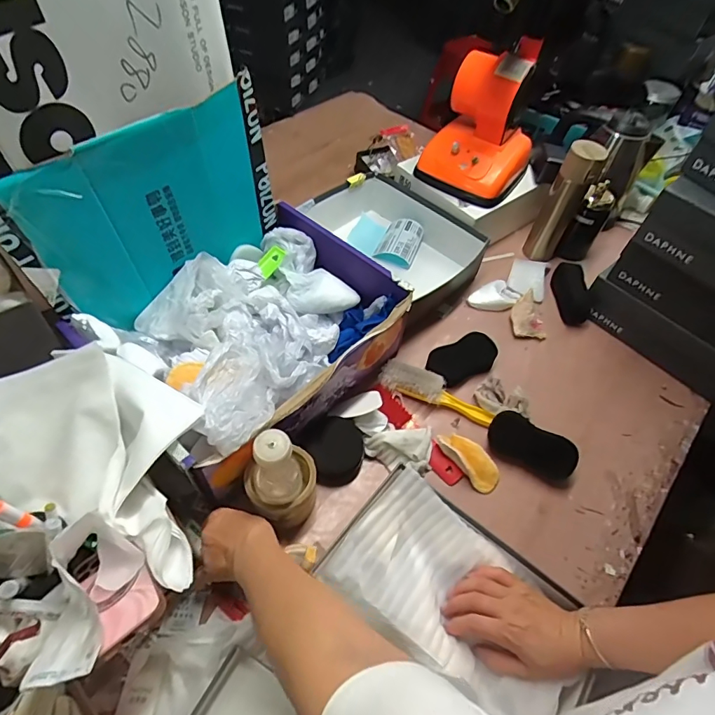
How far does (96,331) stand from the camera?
0.593m

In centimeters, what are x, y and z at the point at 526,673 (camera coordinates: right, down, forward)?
(17.3, 32.4, 46.7)

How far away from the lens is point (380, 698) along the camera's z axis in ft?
0.781

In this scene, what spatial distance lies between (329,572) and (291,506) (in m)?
0.092

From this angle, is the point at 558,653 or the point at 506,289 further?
the point at 506,289

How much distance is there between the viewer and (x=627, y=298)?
0.804 m

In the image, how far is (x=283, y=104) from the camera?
2218 mm

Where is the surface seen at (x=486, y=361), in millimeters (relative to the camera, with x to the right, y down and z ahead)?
(219, 7, 777)

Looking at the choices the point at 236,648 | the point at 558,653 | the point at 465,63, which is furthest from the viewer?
the point at 465,63

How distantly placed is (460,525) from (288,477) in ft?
0.705

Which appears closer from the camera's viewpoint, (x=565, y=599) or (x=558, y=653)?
(x=558, y=653)

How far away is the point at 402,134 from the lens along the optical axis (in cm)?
103.2

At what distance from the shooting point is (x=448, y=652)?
47.3 centimetres

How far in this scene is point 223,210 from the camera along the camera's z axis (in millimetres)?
679

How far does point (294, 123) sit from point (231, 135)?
0.697 m

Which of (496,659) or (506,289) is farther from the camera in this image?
(506,289)

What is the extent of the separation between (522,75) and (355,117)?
0.550 meters

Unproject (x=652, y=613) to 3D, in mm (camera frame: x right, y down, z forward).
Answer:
(286, 247, 441)

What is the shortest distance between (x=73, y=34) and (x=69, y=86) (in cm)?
4.7

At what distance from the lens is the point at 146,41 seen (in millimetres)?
475

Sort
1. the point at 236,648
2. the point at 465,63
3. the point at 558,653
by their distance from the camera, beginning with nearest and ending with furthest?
the point at 558,653 → the point at 236,648 → the point at 465,63

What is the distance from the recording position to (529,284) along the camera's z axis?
91.2 cm

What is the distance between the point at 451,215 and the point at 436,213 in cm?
3.1
